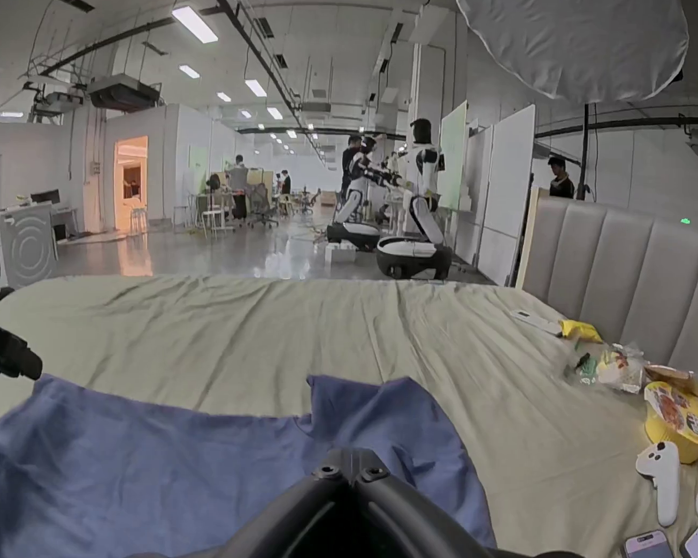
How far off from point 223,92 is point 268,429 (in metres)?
8.03

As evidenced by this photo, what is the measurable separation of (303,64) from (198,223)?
4529mm

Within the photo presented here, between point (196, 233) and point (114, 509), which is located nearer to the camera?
point (114, 509)

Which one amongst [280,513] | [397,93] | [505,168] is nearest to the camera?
[280,513]

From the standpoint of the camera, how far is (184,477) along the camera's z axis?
224 mm

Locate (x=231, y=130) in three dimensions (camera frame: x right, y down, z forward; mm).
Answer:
(-2766, -3630, 6473)

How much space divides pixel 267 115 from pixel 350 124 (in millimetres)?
1982

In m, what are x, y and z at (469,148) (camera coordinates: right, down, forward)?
(1.589, -1.787, 3.668)

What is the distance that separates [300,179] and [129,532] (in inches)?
280.67

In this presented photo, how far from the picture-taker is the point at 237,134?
6513 mm

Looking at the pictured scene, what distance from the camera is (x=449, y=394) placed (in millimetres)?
398

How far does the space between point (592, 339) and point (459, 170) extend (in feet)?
10.74

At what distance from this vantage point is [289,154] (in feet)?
21.86

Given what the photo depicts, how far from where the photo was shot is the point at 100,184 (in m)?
5.32

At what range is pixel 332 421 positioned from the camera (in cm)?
32.2

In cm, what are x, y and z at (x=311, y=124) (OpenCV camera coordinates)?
(-89.7, -376.1, 679.8)

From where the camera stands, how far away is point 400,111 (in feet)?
21.38

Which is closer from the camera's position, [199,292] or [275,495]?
[275,495]

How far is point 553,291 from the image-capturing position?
0.79 m

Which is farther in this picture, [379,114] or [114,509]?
[379,114]

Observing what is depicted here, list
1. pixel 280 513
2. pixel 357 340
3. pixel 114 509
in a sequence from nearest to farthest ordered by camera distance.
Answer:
pixel 280 513, pixel 114 509, pixel 357 340

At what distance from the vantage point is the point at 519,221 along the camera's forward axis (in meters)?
2.33

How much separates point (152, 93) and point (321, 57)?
396.2 cm
